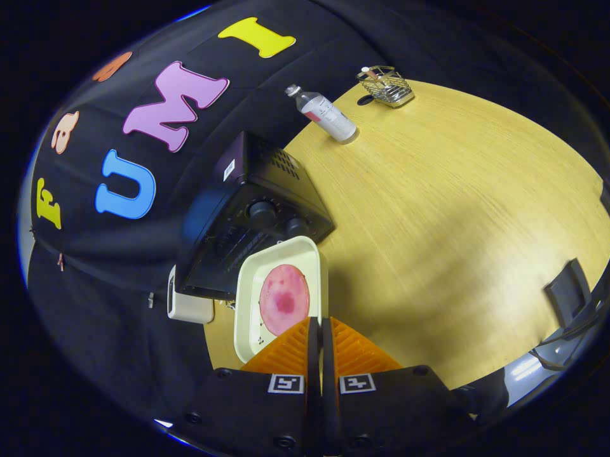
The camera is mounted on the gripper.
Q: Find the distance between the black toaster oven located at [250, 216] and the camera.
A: Its depth is about 10.6 inches.
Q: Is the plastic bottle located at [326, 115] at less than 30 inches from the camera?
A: yes
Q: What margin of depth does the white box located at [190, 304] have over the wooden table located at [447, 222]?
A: The white box located at [190, 304] is farther by 13.3 inches.
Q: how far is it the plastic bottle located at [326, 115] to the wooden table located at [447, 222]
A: Around 12.3 inches, point to point.
